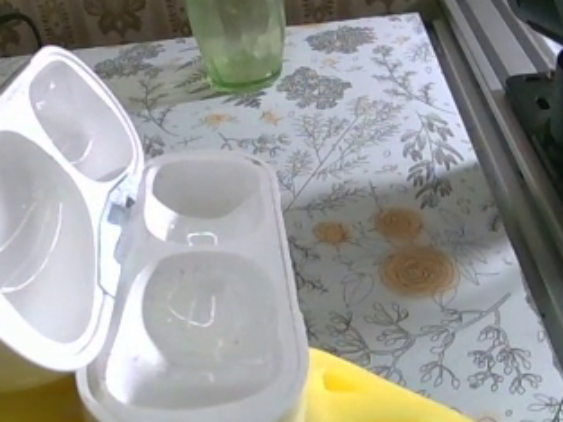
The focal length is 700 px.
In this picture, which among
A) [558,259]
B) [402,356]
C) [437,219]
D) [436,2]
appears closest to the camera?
[402,356]

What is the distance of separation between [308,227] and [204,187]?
344 mm

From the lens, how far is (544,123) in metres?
0.46

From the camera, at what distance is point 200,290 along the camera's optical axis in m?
0.07

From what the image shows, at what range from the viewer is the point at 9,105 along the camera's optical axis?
74 mm

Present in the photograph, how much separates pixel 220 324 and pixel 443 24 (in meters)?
0.63

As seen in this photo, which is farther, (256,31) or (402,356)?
(256,31)

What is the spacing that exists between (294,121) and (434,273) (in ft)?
0.60

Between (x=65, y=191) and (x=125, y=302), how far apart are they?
0.02 meters

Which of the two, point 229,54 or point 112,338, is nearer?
point 112,338

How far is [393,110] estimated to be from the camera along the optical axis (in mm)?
521

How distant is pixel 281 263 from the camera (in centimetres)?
7.3

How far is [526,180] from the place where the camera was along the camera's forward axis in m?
0.45

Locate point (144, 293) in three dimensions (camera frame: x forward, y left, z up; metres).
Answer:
(0.069, 0.014, -0.008)

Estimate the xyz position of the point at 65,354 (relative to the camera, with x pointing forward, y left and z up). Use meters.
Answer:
(0.060, 0.019, -0.012)

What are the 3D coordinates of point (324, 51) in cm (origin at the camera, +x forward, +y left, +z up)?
(61.4, -3.7, 14.1)

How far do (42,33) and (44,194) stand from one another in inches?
28.66

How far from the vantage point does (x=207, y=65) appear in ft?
1.85

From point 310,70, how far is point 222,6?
10.4 cm

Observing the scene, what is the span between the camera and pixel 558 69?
1.364 feet

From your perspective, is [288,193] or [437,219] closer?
[437,219]

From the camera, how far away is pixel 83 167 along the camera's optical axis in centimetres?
8.7

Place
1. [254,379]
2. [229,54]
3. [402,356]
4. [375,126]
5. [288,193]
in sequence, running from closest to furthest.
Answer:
1. [254,379]
2. [402,356]
3. [288,193]
4. [375,126]
5. [229,54]
